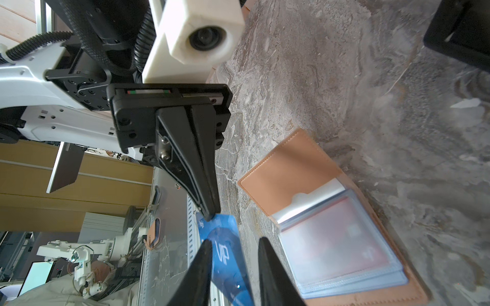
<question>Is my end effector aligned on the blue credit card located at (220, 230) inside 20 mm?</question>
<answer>yep</answer>
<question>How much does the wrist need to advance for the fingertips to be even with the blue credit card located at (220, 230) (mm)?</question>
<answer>about 16 mm</answer>
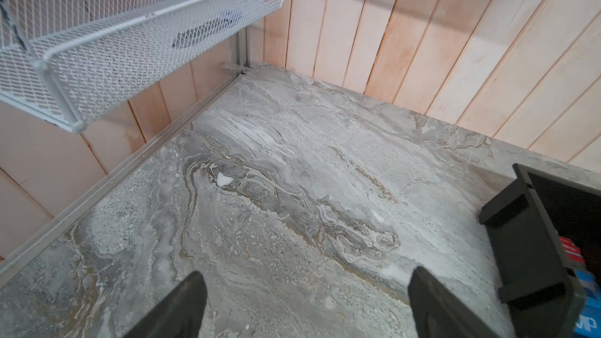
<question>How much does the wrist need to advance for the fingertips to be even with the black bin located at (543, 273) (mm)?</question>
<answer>about 74 mm</answer>
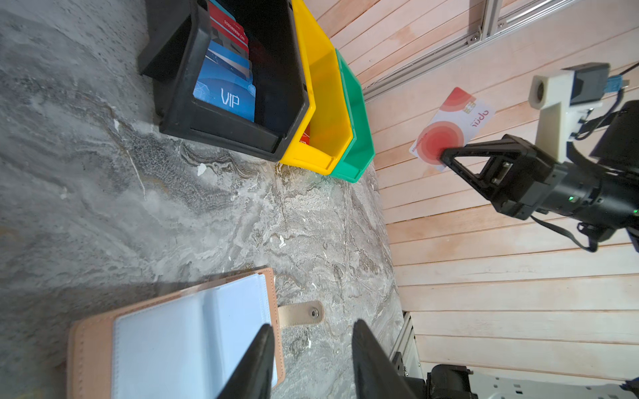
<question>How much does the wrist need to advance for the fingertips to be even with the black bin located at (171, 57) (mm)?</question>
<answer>about 119 mm</answer>
